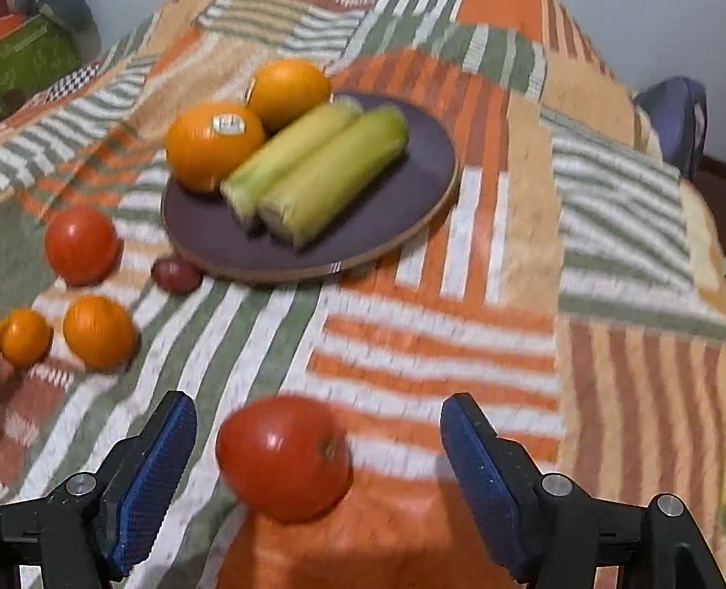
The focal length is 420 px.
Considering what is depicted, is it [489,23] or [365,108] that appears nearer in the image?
[365,108]

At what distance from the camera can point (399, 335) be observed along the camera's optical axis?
0.199 metres

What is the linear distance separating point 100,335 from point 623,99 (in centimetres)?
54.3

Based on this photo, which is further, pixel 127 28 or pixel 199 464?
pixel 127 28

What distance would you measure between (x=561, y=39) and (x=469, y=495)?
0.563 metres

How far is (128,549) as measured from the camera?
0.058 meters

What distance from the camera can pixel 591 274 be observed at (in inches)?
8.20

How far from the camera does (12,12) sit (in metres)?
0.835

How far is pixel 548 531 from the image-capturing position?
6.5 centimetres

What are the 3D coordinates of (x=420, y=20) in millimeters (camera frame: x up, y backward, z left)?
(319, -421, -76)

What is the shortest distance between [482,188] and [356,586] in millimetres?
227

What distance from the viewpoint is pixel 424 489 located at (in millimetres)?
148

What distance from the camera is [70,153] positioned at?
0.304 metres

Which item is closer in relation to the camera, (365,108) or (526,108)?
(365,108)

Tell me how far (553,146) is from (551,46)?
251 millimetres

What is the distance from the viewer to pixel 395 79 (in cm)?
35.8

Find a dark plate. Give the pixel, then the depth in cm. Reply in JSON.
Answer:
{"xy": [425, 177], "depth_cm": 23.9}

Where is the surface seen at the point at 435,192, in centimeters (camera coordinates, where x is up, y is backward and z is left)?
(5.5, -22.6, -4.0)

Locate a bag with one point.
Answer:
[672,116]
